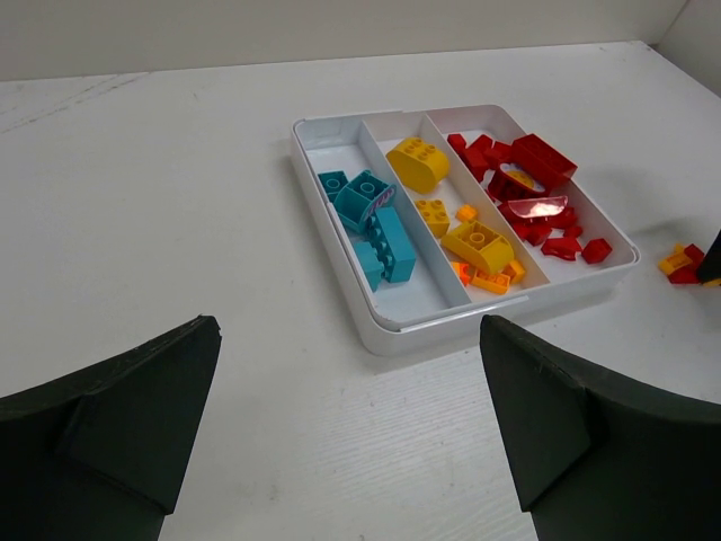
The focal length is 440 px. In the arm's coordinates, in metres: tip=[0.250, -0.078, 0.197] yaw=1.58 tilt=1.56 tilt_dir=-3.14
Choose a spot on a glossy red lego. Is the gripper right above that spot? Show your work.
Glossy red lego: pixel (535, 207)
Spot straight below the gripper: (323, 475)
Error right in the image ≈ 0.197 m
Error up in the image ≈ 0.243 m
Image right, in the arm's axes = (cos(yaw), sin(yaw)) = (cos(1.58), sin(1.58)) = (-0.009, 1.000)
Image up, in the arm's axes = (-sin(yaw), cos(yaw)) = (-1.000, -0.009)
Move = error right * image right + error up * image up = 0.197 * (-0.009, 1.000) + 0.243 * (-1.000, -0.009) = (-0.245, 0.195) m
New position = tip + move = (0.250, -0.078) + (-0.245, 0.195) = (0.005, 0.117) m
Distance to move = sqrt((-0.245)^2 + 0.195^2) = 0.313 m
Lined up (within 0.02 m)? 0.313 >= 0.02, so no
